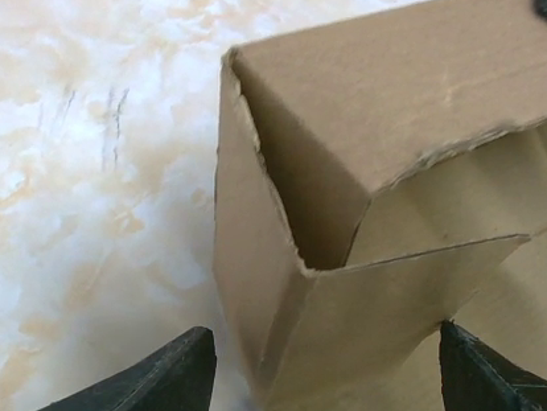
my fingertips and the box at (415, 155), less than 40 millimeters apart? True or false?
False.
